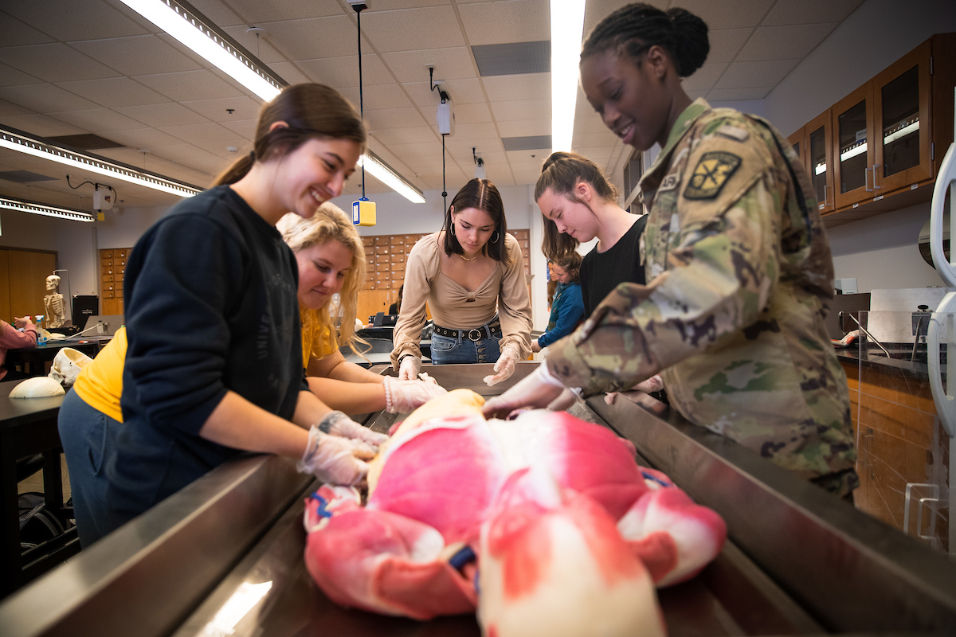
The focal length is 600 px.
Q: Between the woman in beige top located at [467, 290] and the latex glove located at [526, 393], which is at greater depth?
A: The woman in beige top is further away.
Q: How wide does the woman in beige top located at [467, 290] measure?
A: Best guess: 0.46 m.
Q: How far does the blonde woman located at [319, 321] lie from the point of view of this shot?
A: Estimated at 1.45 m.
